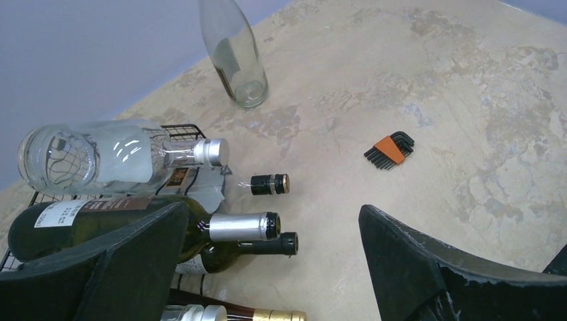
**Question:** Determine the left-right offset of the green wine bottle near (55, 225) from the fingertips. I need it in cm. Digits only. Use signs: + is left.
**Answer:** 23.4

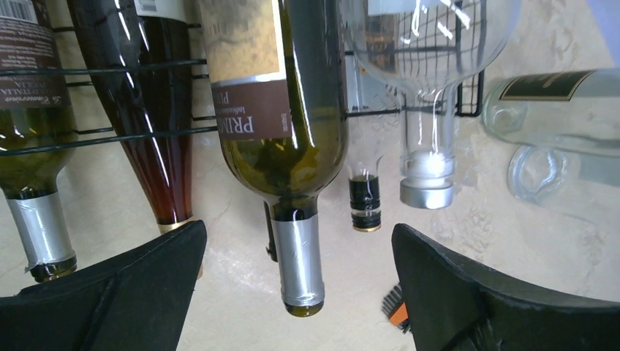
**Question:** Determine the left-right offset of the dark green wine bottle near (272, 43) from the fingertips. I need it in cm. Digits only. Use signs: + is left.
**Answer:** 1.1

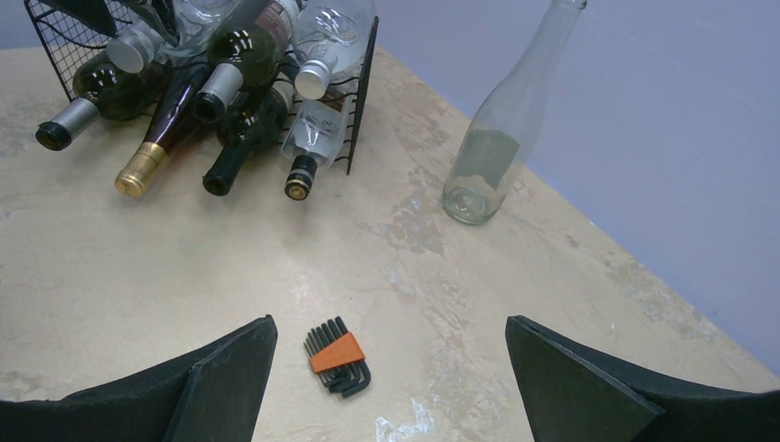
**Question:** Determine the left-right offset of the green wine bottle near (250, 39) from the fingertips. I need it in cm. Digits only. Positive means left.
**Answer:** 15.1

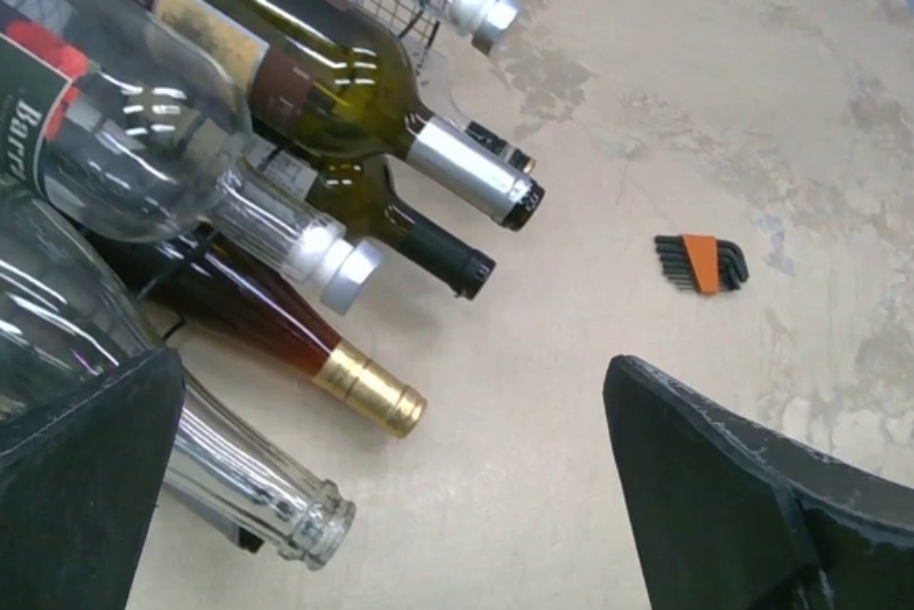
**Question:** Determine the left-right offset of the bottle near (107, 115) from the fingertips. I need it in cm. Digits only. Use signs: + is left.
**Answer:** 11.7

